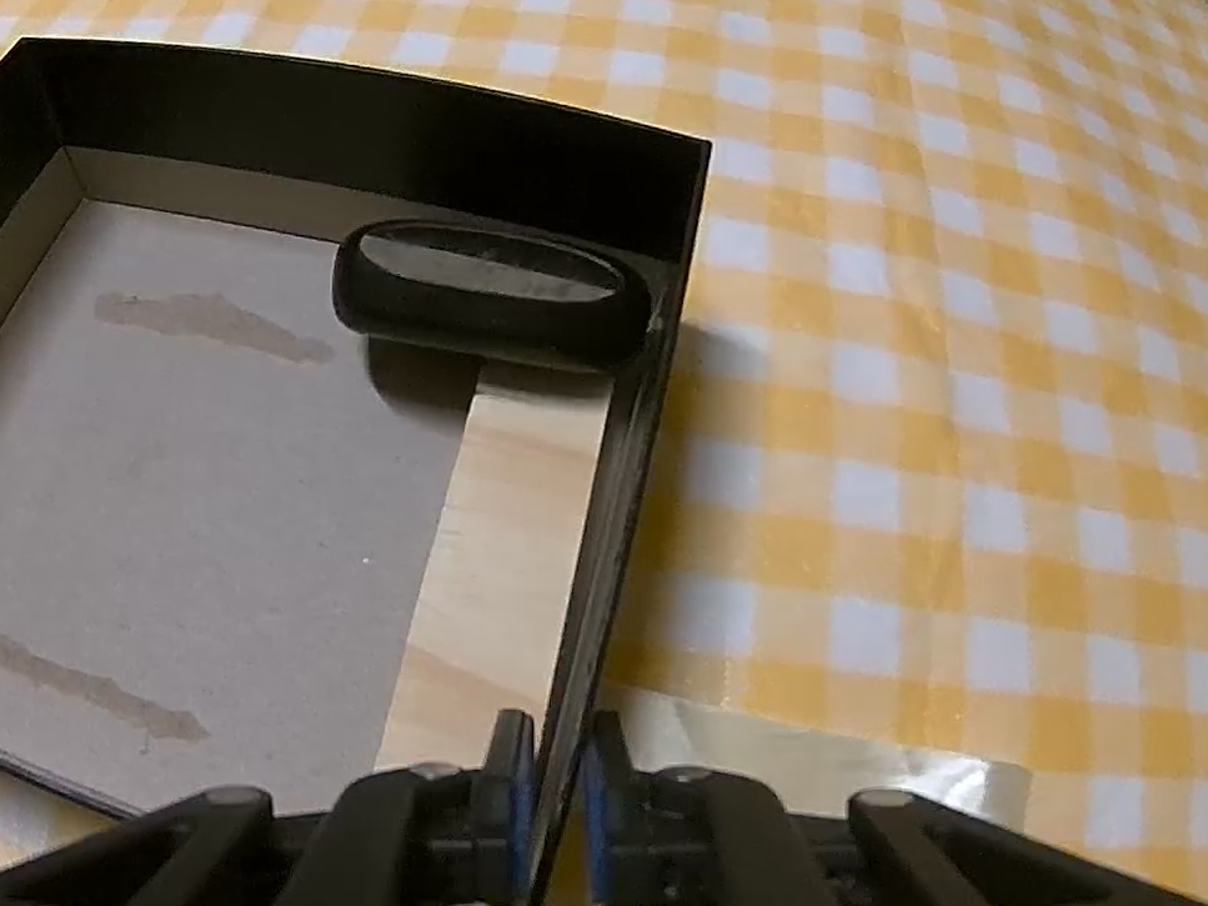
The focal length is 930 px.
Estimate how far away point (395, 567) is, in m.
0.216
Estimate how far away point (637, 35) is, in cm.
32.5
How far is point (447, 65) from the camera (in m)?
0.312
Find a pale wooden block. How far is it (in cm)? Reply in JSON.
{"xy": [509, 559], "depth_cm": 21.5}
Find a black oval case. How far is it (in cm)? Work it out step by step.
Location: (496, 296)
Opposite edges: (482, 356), (501, 234)
Size in the image = sqrt((501 - 482)**2 + (356 - 234)**2) = 123 px
Physical size ~ 3.1 cm
Depth = focal length * physical size / size in the image = 930 * 3.1 / 123 = 23.4 cm
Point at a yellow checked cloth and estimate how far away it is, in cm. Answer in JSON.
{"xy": [983, 259], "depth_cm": 29.1}
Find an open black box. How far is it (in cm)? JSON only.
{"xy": [346, 103], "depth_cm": 21.9}
